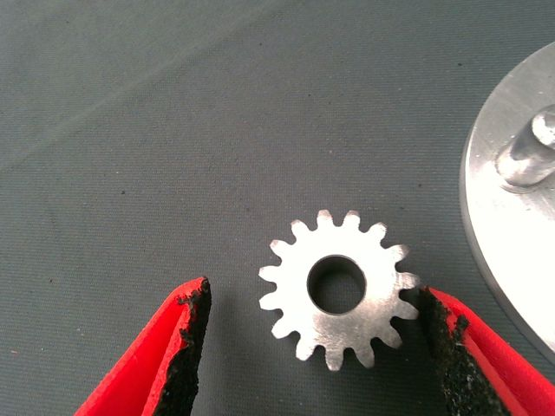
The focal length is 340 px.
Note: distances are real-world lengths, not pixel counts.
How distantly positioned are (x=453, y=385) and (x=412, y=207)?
0.057m

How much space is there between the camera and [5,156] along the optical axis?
0.490 ft

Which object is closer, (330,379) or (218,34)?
(330,379)

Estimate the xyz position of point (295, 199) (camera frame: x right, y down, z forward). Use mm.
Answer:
(4, -4, 122)

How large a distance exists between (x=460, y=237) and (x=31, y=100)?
7.62 inches

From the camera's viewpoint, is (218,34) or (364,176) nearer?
(364,176)

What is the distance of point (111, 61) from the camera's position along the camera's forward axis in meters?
0.157

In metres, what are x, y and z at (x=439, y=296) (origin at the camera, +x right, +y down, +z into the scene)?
(0.043, 0.023, 0.091)

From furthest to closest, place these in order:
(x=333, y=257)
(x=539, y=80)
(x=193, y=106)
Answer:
(x=193, y=106) > (x=539, y=80) > (x=333, y=257)

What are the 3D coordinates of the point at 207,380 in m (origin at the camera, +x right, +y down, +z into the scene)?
(-0.024, 0.055, 0.108)

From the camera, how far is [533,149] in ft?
0.290

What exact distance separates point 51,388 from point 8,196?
0.082m

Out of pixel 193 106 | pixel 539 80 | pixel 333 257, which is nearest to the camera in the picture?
pixel 333 257

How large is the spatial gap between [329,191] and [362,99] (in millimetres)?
40

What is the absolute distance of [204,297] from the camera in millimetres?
96

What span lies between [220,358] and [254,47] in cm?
12.5

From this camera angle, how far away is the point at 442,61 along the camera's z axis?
131 mm

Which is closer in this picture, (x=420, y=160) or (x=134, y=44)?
(x=420, y=160)

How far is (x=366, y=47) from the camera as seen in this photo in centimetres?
13.8

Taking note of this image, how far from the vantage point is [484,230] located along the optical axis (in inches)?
4.06

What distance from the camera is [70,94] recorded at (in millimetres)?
155

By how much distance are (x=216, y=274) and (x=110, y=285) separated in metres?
0.040

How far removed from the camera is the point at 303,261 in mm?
90
